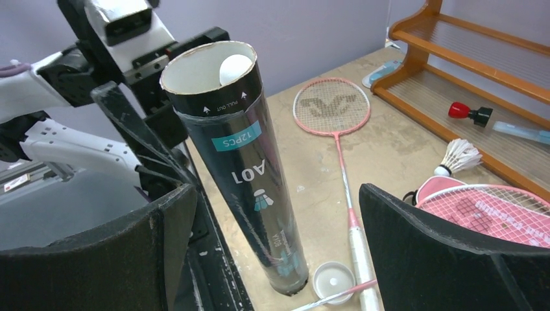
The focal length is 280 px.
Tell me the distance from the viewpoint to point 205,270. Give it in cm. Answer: It's 49.7 centimetres away.
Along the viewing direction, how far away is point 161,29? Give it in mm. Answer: Around 257 millimetres.
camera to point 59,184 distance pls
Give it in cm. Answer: Roughly 70.9 centimetres.
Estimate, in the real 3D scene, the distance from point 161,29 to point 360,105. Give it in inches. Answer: 22.3 inches
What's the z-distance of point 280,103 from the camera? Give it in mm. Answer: That's 794 millimetres.
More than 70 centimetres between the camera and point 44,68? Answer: no
